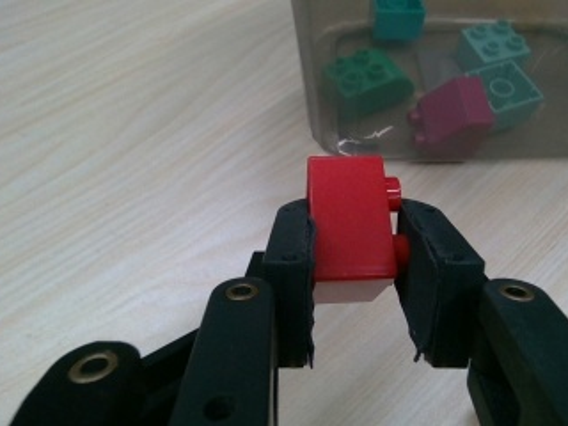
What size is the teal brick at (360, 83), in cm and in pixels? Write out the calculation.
Actual span: about 3.4 cm
Edges: (329, 95), (400, 69)
Span in pixels = sqrt((400 - 329)^2 + (95 - 69)^2) = 76 px
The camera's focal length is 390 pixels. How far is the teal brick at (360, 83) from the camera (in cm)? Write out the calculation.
Distance = focal length * actual span / span in pixels = 390 * 3.4 / 76 = 17.4 cm
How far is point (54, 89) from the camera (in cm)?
25.3
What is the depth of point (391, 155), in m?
0.214
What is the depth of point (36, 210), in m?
0.208
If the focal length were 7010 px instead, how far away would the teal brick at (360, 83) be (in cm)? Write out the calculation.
Distance = focal length * actual span / span in pixels = 7010 * 3.4 / 76 = 313.6 cm
